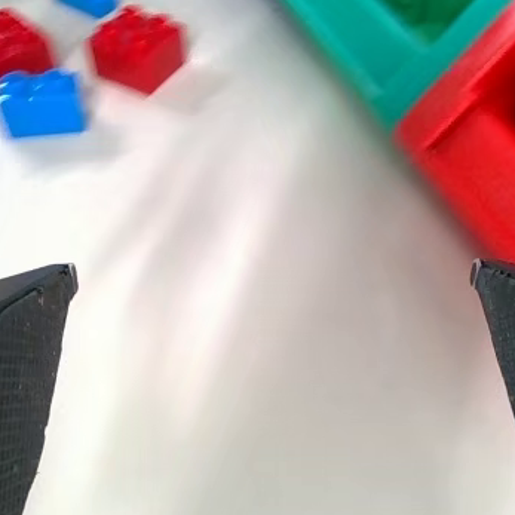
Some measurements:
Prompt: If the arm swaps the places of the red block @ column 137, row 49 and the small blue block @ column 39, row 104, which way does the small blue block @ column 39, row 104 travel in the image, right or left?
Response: Right.

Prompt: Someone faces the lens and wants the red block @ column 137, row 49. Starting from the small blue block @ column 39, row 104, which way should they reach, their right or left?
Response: Left.

